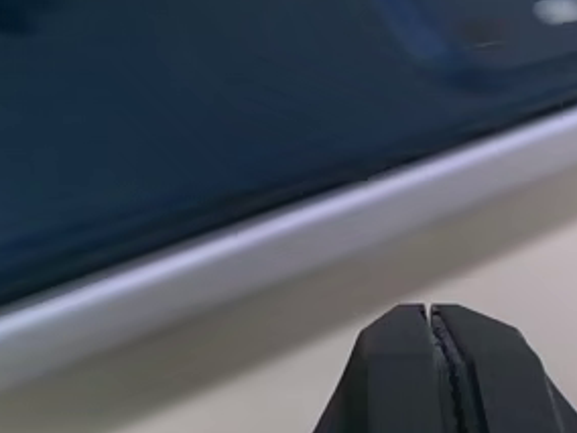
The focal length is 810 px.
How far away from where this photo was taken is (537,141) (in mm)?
146

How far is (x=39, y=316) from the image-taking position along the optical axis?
0.103 metres

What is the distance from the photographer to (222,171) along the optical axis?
11.3 cm

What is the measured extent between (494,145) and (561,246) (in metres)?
0.033

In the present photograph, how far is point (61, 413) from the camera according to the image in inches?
4.58

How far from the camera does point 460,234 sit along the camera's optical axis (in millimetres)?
153

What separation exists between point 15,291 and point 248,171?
3.5cm

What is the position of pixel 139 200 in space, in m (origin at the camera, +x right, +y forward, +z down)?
(-0.020, 0.109, -0.002)

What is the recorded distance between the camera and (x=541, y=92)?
14.2 centimetres

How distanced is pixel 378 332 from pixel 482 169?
69 millimetres

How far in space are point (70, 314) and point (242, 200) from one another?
2.7cm

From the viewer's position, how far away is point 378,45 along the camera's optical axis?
0.136 metres

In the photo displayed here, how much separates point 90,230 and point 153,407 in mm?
31

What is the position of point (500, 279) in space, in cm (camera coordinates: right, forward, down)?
(4.1, 15.2, 1.2)

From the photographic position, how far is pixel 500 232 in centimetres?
15.8

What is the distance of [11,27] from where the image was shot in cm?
11.8

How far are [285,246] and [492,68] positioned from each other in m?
0.051

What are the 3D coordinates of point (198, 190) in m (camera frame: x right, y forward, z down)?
(-0.012, 0.111, -0.003)
